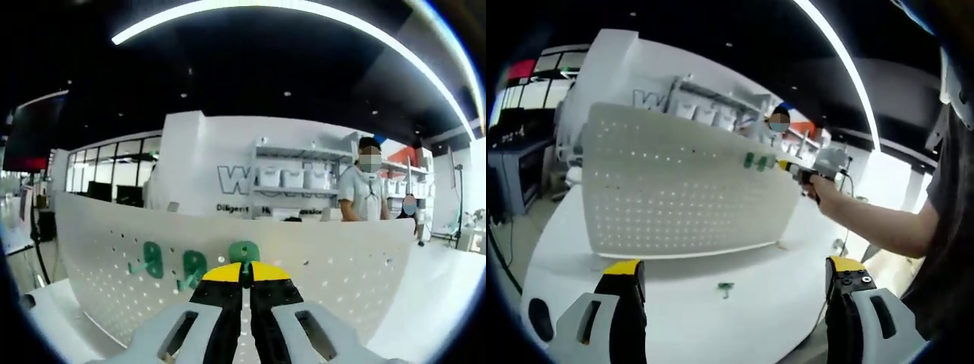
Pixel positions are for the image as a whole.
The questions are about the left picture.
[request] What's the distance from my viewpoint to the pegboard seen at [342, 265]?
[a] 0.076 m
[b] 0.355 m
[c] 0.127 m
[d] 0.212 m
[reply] c
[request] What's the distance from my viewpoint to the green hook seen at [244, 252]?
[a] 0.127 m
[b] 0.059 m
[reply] a
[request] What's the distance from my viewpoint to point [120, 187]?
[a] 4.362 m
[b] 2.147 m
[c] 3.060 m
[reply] c
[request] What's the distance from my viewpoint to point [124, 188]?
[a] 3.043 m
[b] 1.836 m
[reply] a
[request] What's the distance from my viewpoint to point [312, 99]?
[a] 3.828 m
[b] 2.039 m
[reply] b
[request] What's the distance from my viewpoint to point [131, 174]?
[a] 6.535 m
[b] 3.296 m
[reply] b
